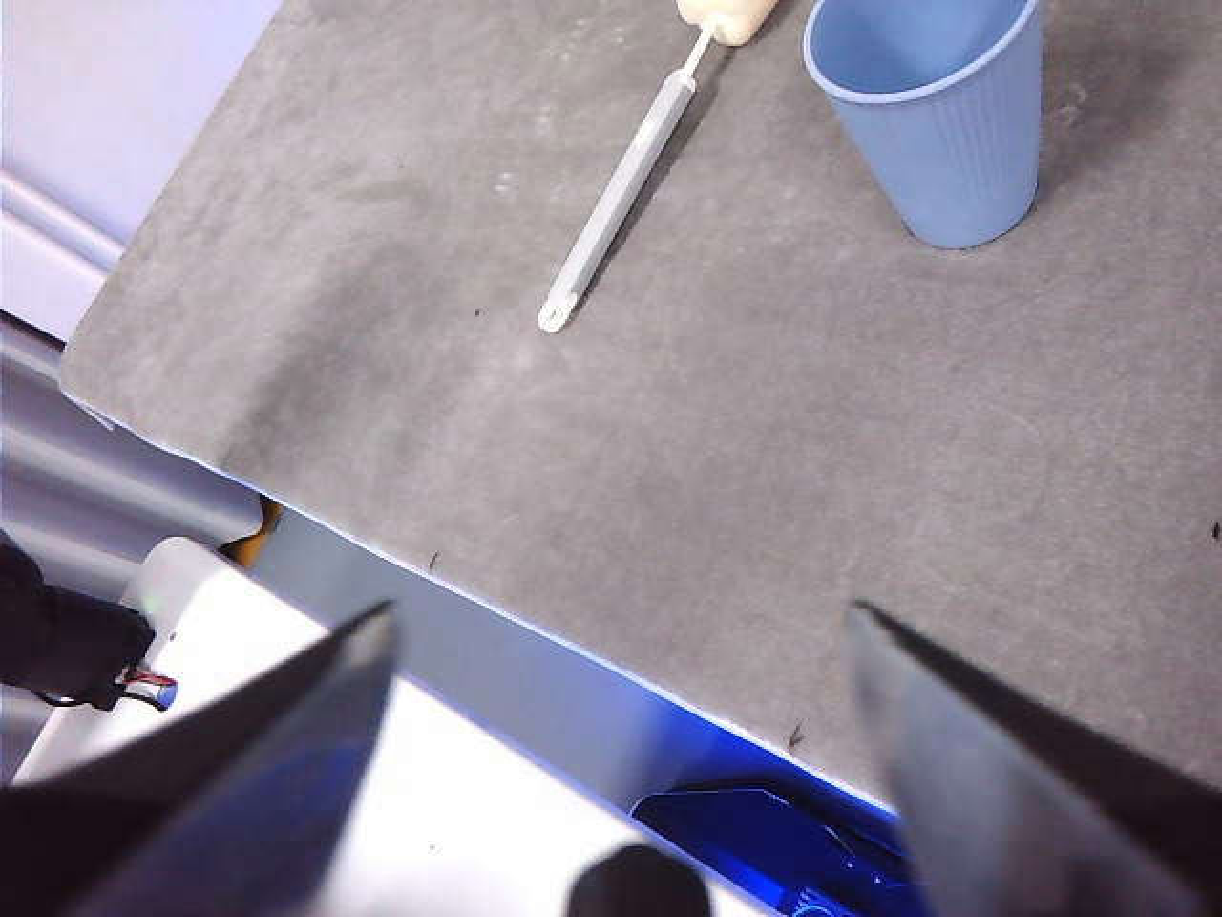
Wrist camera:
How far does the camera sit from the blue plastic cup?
around 11.3 in
